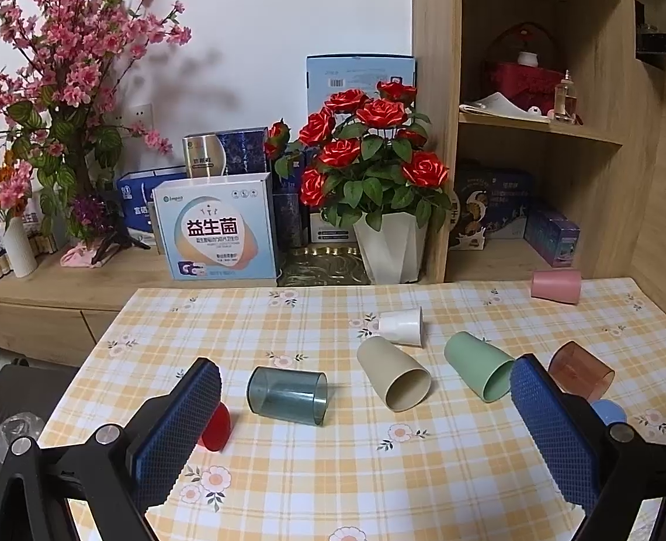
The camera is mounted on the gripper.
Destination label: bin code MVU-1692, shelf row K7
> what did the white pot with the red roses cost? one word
Unknown
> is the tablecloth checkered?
Yes, it's checkered
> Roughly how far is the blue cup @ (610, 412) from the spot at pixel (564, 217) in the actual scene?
70.3 cm
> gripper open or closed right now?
It's open
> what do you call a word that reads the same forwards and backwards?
A palindrome
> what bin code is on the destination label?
The bin code is MVU-1692.
